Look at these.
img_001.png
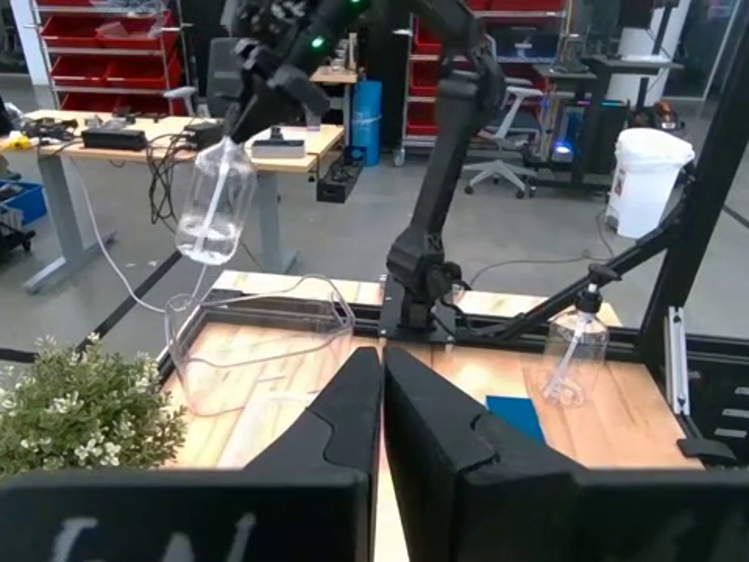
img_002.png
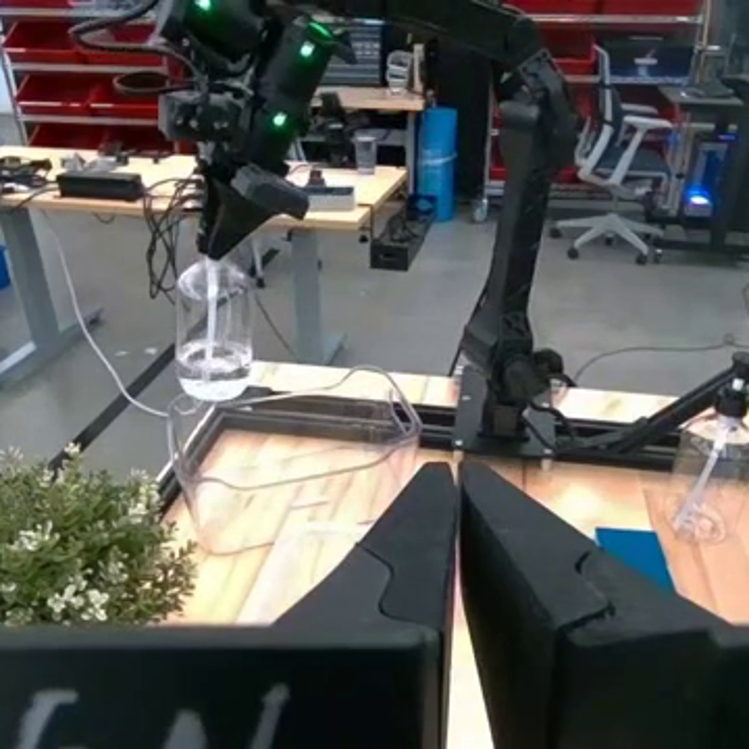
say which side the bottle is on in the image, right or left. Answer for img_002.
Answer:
left
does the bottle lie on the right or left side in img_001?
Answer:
left
